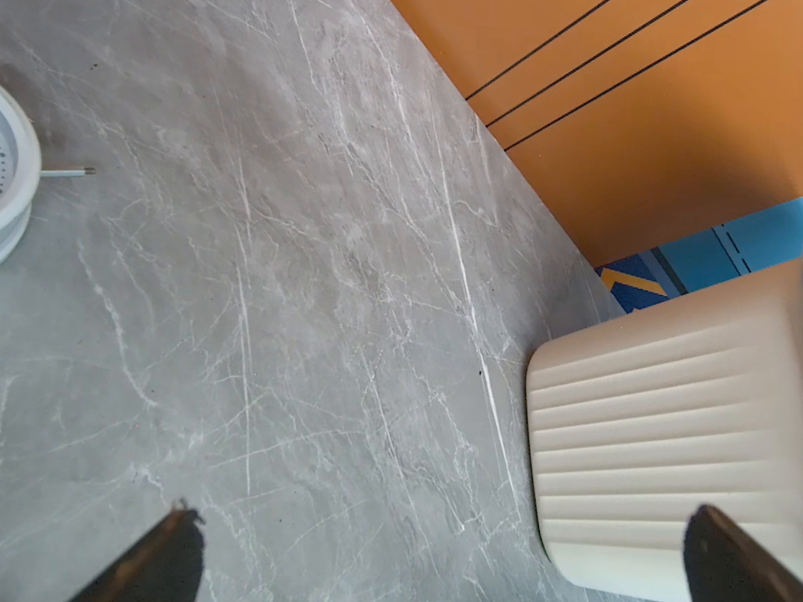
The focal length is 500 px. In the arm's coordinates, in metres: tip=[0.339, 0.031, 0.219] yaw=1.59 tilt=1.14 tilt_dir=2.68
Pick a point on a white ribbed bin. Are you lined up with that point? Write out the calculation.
White ribbed bin: pixel (675, 416)
Where the gripper would land if it went straight down: (104, 535)
Error right in the picture ~ 0.300 m
Error up in the picture ~ 0.064 m
Picture right, in the arm's axes = (cos(yaw), sin(yaw)) = (cos(1.59), sin(1.59)) = (-0.019, 1.000)
Picture up, in the arm's axes = (-sin(yaw), cos(yaw)) = (-1.000, -0.019)
Move = error right * picture right + error up * picture up = 0.300 * (-0.019, 1.000) + 0.064 * (-1.000, -0.019) = (-0.070, 0.299) m
Target = tip + move = (0.339, 0.031) + (-0.070, 0.299) = (0.269, 0.330) m
Length of the move = sqrt((-0.070)**2 + 0.299**2) = 0.307 m
Lined up (within 0.02 m)? 0.307 >= 0.02, so no
